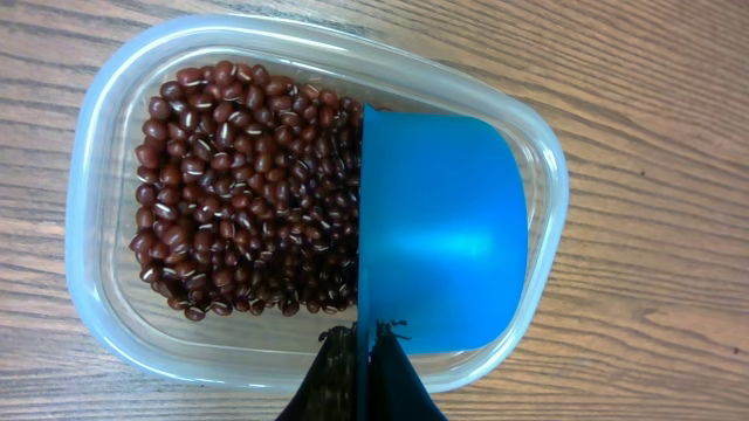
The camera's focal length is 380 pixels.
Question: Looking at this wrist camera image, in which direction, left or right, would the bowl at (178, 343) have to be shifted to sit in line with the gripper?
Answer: right

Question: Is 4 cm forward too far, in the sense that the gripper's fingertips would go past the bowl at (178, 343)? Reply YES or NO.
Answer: YES

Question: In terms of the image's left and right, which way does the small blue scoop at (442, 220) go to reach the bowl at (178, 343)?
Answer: left

